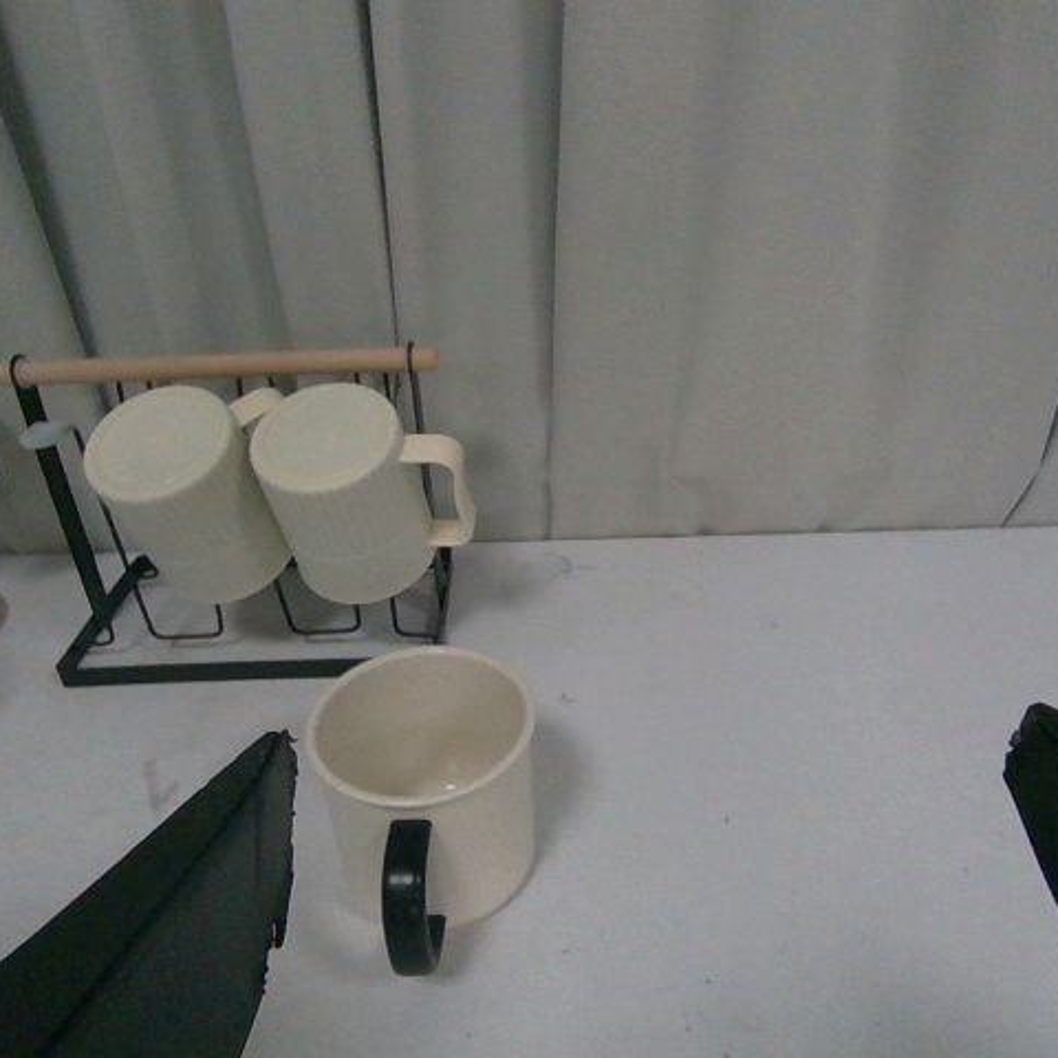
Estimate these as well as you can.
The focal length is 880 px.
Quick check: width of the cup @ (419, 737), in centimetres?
approximately 7.9cm
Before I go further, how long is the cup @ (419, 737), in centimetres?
approximately 11.8cm
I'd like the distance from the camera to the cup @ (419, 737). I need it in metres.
approximately 0.422m
